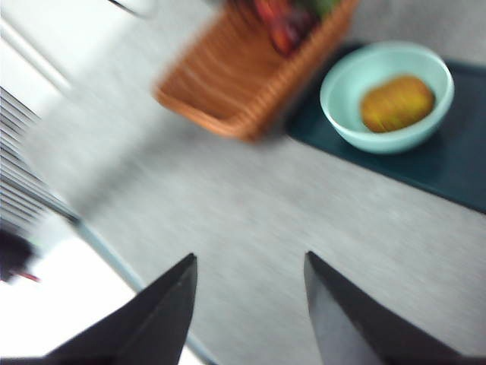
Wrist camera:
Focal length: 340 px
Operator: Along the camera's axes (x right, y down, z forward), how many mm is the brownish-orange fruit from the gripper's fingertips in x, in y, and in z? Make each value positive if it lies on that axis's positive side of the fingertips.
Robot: 143, -105, 218
